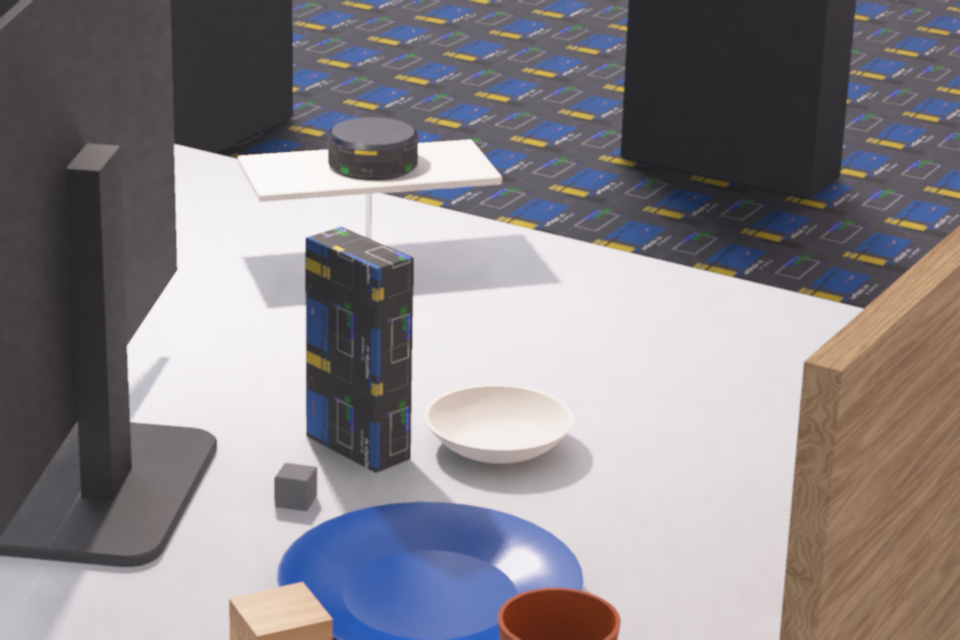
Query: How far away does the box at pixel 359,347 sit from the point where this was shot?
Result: 190 centimeters
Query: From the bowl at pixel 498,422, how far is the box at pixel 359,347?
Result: 17 centimeters
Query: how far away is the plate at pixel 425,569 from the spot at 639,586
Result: 16 centimeters
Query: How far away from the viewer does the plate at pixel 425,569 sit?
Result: 178 centimeters
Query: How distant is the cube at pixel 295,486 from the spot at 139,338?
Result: 35 centimeters
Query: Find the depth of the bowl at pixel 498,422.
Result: 200 centimeters
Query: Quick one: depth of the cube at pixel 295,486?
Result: 186 centimeters
